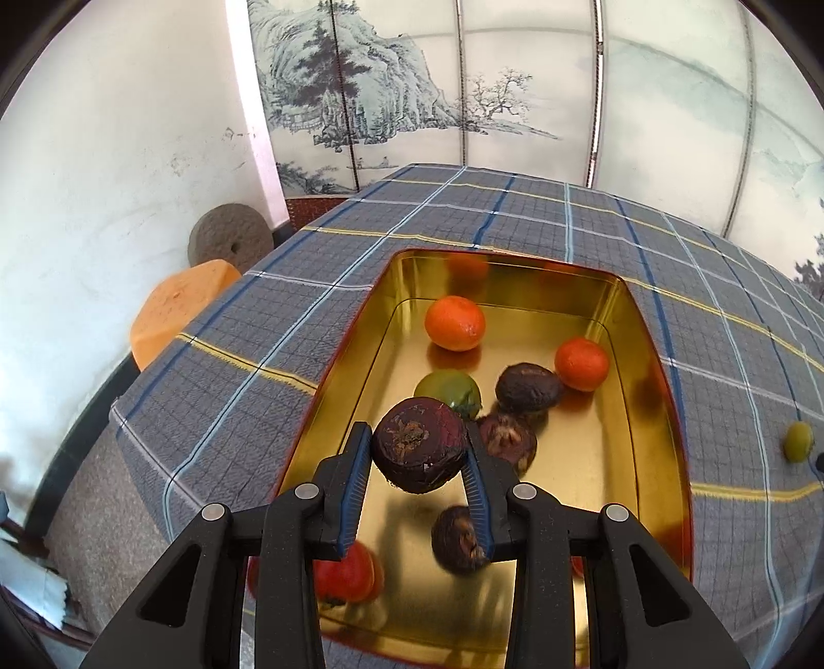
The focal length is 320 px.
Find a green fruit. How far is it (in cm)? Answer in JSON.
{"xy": [456, 389], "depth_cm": 16.0}
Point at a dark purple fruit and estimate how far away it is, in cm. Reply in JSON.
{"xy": [422, 440], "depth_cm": 10.5}
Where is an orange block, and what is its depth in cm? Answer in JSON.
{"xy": [178, 298], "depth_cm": 61.8}
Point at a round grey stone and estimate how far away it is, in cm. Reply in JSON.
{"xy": [233, 233], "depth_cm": 125.6}
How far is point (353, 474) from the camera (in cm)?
8.8
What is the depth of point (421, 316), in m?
0.248
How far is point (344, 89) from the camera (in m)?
0.943
